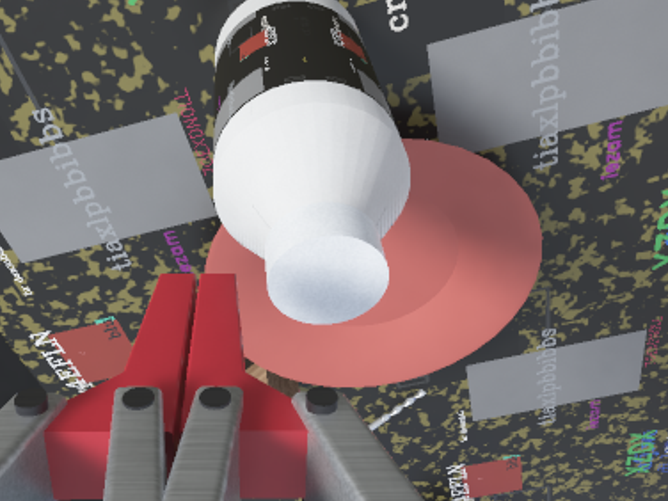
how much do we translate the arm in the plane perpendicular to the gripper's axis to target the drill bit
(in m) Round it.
Right by 0.10 m; down by 0.19 m
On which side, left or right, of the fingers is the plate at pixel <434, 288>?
Right
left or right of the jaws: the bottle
Right
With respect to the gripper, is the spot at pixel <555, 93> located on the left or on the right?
Right
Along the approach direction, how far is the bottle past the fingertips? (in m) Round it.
Around 0.05 m
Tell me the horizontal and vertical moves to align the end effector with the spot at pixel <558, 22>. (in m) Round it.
Right by 0.13 m; up by 0.04 m
